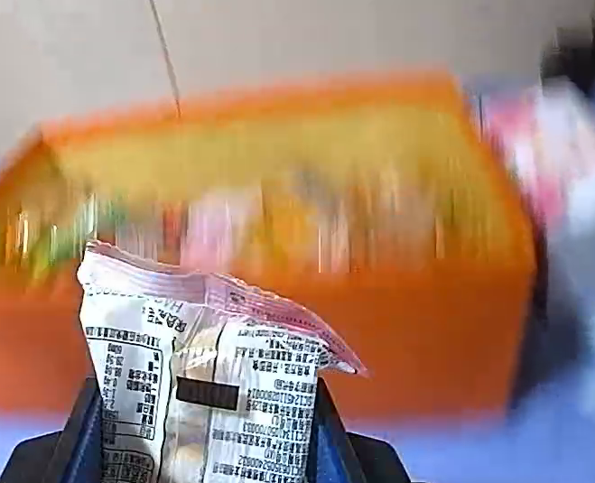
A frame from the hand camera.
pixel column 248, row 364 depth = 11 cm
d_depth(pixel column 170, row 133, pixel column 394, row 480) = 34 cm
point-to-point distance pixel column 359, row 330–pixel column 248, row 364 = 14 cm
pixel column 359, row 330 vs pixel column 230, row 358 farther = Pixel column 359, row 330
depth order pixel column 97, row 423 vs pixel column 395, row 239 - farther = Pixel column 395, row 239
dist pixel column 97, row 423 to pixel column 395, row 239 = 23 cm
